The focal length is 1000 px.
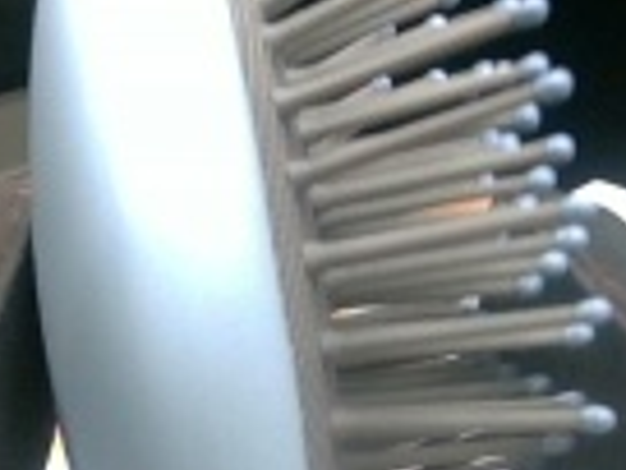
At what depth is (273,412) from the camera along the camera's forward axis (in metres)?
0.07

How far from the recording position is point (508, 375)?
97 mm

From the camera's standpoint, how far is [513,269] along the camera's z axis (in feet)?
0.31

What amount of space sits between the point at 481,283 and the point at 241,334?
0.03 metres

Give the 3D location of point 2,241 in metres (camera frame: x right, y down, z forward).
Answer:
(-0.031, 0.001, 0.098)

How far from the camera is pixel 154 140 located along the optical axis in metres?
0.08

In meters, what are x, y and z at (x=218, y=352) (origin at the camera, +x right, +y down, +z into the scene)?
(-0.007, 0.009, 0.074)

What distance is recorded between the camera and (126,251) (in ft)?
0.25

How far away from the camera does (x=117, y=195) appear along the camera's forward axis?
7.7 centimetres

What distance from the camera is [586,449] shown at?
0.09 metres

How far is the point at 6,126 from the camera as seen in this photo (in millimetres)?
1693

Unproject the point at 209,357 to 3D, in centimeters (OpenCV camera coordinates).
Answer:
(-0.8, 0.9, 7.4)

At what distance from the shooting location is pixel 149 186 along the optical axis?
7.6cm
